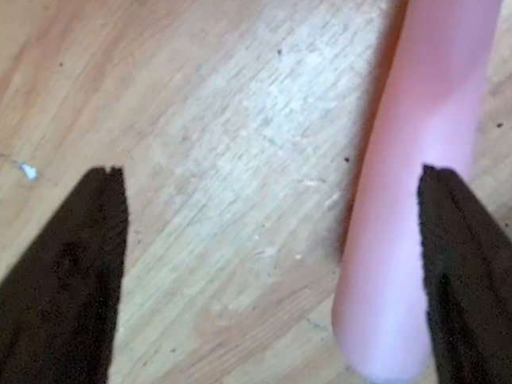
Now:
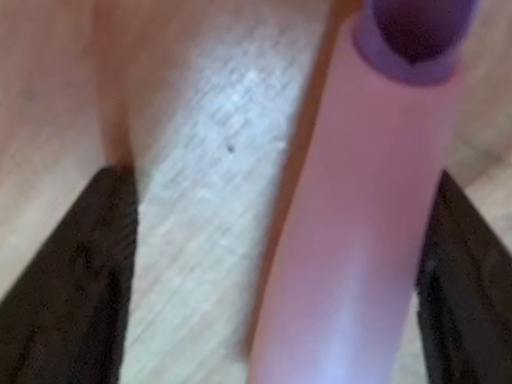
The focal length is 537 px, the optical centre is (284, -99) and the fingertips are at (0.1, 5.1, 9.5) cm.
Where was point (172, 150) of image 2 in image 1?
[237, 50]
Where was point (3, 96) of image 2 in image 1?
[123, 1]
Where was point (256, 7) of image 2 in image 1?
out of view
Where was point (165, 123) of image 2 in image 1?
[235, 28]
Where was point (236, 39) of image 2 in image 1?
out of view
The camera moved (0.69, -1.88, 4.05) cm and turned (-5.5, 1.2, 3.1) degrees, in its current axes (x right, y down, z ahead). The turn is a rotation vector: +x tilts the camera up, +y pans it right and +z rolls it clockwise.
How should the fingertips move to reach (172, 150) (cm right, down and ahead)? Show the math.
In image 1: (237, 50)
Lens distortion: small
With the camera's turn undone = (237, 50) rotated by (5.5, -1.2, -3.1) degrees = (233, -1)
Disparity in y = -1 - 150 = -151 px
Pixels from centre = -1 - (-99) = 98 px
Depth = (focal length * move down - pixels from centre * move ahead) / disparity = (537 * (-1.88) - 98 * 4.05) / (-151) = (-1009.56 - 396.9) / (-151) = -1406.46 / (-151) = 9.3 cm
Right of the camera ~ -1.9 cm
Down from the camera ~ 4.0 cm
Offset = (right, down, depth) - fingertips = (-1.9, 4.0, 9.3) - (0.1, 5.1, 9.5) = (-2.0, -1.1, -0.2) cm
If I closed now, would that point be between the fingertips? maybe
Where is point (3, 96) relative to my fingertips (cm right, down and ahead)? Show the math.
In image 1: (123, 1)
Lens distortion: small
With the camera's turn undone = (123, 1) rotated by (5.5, -1.2, -3.1) degrees = (117, -42)
Disparity in y = -42 - 96 = -138 px
Pixels from centre = -42 - (-99) = 57 px
Depth = (focal length * move down - pixels from centre * move ahead) / disparity = (537 * (-1.88) - 57 * 4.05) / (-138) = (-1009.56 - 230.85) / (-138) = -1240.41 / (-138) = 9.0 cm
Right of the camera ~ -4.7 cm
Down from the camera ~ 3.0 cm
Offset = (right, down, depth) - fingertips = (-4.7, 3.0, 9.0) - (0.1, 5.1, 9.5) = (-4.8, -2.1, -0.5) cm
If I closed now, would that point be between the fingertips? no
